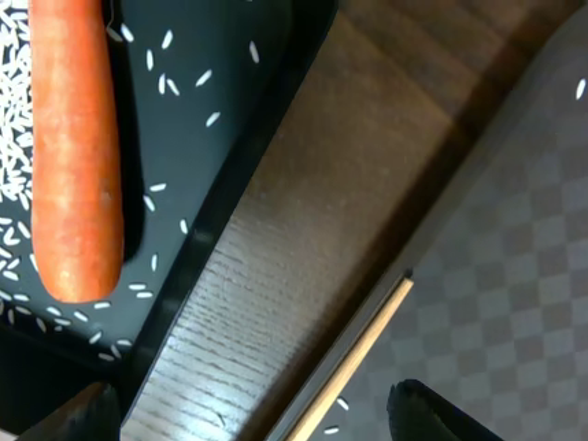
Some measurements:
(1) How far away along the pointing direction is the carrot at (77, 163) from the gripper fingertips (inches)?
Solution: 2.7 in
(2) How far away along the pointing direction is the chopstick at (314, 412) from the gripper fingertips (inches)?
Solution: 2.8 in
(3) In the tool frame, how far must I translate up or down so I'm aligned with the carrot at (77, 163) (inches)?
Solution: 1.3 in up
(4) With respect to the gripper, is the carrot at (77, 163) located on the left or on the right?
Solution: left
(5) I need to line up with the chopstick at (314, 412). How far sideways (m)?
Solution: 0.026 m to the right
